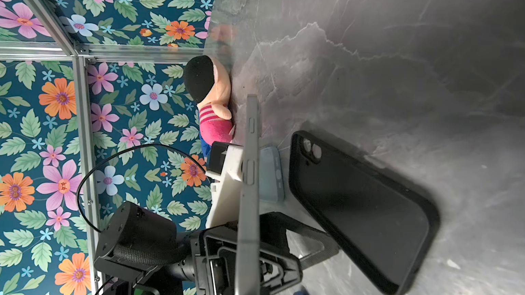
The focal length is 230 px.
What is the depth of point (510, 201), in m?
0.101
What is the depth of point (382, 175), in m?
0.163
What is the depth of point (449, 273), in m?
0.129
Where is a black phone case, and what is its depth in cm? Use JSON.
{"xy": [305, 171], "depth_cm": 25.4}
